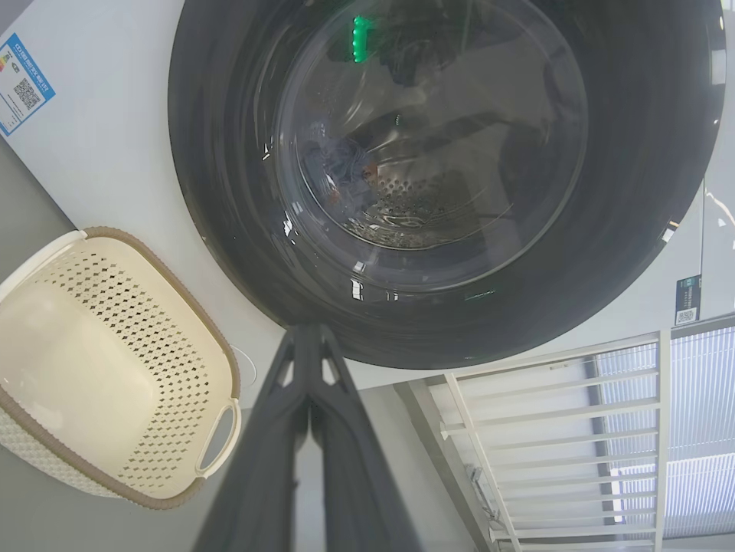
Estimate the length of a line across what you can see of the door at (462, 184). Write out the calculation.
Actual size ≈ 47.3 cm
Edges: (180, 184), (700, 184)
Size in the image = 700 - 180 = 520 px
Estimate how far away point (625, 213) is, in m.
0.327
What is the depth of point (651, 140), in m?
0.294
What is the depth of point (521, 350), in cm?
40.7
